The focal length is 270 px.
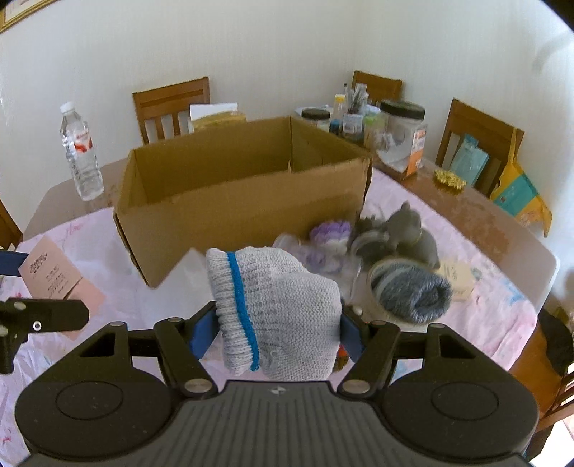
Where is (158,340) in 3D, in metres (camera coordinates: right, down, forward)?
(-0.038, 0.029, 0.075)

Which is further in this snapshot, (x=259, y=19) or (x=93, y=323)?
(x=259, y=19)

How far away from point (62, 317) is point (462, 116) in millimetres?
1288

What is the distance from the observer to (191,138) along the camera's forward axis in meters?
0.395

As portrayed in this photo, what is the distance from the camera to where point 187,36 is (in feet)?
3.030

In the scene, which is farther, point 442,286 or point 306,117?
point 306,117

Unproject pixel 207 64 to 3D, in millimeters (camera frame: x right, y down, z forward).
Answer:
(-350, -897, 1063)

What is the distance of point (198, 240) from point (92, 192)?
384 millimetres

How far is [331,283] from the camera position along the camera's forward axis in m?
0.121

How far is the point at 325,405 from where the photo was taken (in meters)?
0.050

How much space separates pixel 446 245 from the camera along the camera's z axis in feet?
1.067

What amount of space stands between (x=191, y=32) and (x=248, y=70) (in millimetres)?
367

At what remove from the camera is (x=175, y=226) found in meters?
0.246

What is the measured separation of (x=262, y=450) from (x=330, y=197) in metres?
0.285

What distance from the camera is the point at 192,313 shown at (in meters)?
0.199

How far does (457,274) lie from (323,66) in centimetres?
149.1

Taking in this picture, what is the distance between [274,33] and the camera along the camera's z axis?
1.068 meters

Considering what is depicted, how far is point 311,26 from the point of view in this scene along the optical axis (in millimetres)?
1088

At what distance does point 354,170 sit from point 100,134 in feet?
4.329

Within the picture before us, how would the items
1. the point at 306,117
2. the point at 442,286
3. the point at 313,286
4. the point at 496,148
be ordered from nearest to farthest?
the point at 313,286
the point at 442,286
the point at 306,117
the point at 496,148

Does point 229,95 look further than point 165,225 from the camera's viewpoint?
Yes

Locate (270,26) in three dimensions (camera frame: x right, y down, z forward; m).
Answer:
(-0.040, -1.132, 1.033)

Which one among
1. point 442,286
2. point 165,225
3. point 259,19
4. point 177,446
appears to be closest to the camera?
point 177,446
